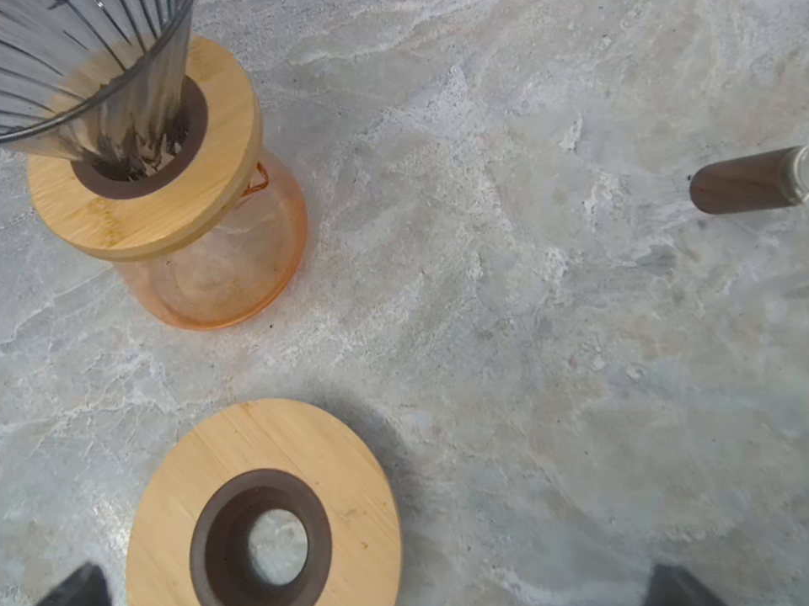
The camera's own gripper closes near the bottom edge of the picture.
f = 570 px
For alignment with the wooden collar at (147, 188), how should the TCP move across and up or down in its own frame? (in cm)
Answer:
Left: 8.8cm; up: 1.5cm.
Along the direction of approach, how far does the wooden collar at (147, 188) lie ahead of the tips? (in cm)
Answer:
~15.2cm.
